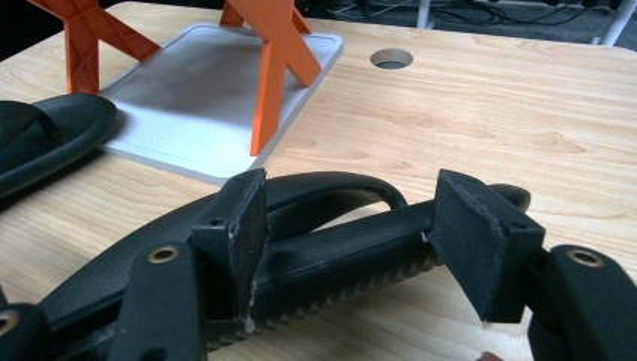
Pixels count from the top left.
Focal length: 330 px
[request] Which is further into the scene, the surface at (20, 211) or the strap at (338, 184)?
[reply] the surface at (20, 211)
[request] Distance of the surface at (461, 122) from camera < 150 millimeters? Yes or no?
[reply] no
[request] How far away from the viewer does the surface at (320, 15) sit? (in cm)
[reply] approximately 189.7 centimeters
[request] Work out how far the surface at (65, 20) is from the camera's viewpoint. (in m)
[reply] approximately 0.327 meters
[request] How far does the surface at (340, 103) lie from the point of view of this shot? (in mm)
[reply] approximately 337 millimeters
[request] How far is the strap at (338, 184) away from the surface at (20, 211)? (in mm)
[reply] approximately 290 millimeters
